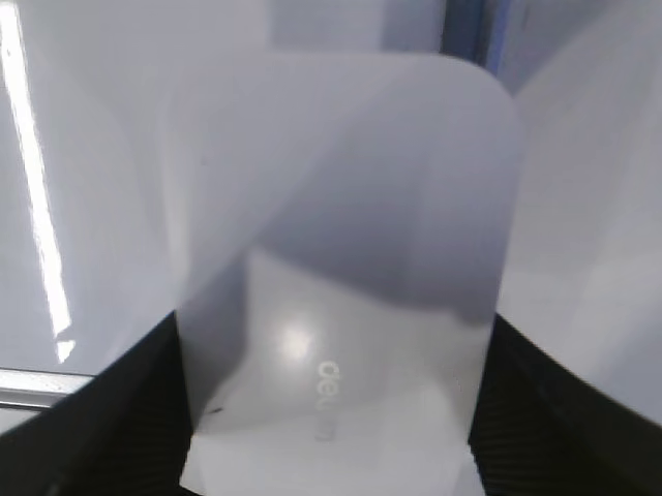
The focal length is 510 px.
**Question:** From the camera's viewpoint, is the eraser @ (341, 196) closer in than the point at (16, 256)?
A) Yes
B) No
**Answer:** A)

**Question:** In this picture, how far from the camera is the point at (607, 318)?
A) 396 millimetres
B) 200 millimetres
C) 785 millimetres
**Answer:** B)

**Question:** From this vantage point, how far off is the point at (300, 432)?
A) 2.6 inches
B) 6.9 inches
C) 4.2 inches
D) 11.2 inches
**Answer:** C)

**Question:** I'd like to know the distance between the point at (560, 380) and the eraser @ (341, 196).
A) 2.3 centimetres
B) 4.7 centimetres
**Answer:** B)

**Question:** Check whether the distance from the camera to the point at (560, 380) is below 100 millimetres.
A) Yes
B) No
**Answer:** A)

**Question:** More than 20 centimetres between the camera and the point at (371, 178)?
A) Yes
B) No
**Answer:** B)

